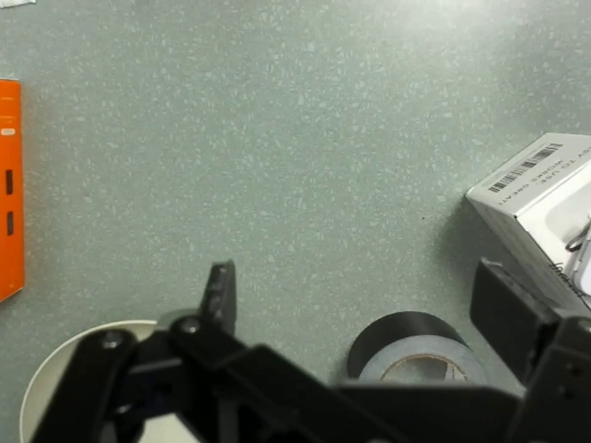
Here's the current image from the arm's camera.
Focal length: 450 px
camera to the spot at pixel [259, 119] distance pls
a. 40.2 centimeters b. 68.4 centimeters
a. 40.2 centimeters
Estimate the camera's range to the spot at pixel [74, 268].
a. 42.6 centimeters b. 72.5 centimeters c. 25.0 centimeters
a. 42.6 centimeters
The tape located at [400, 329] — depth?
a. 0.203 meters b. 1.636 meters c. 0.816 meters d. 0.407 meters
d. 0.407 meters
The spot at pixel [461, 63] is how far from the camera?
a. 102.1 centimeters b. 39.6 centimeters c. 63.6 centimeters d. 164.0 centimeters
b. 39.6 centimeters
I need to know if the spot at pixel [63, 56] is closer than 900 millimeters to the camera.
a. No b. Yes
b. Yes
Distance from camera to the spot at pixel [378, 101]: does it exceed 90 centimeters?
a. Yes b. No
b. No
